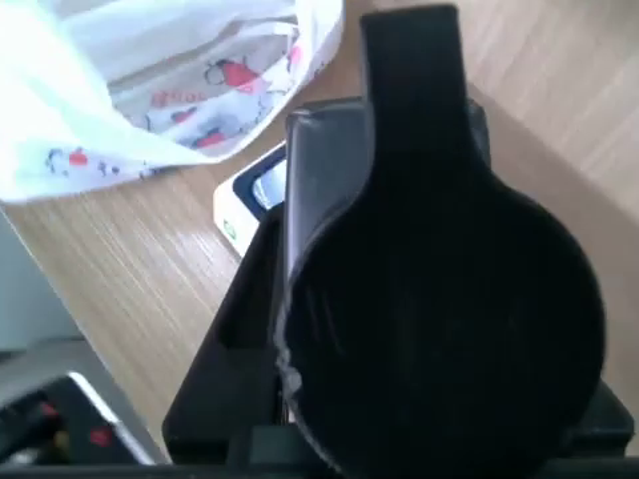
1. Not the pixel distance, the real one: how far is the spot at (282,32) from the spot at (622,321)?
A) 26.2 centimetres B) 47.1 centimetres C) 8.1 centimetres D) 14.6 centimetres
B
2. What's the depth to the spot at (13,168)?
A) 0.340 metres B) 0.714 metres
A
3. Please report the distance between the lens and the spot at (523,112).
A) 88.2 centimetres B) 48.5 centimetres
B
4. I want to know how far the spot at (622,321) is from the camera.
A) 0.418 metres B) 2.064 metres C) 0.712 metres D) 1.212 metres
A
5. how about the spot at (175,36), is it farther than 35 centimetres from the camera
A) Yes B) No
A
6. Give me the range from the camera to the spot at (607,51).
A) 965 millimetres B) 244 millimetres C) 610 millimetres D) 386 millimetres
D
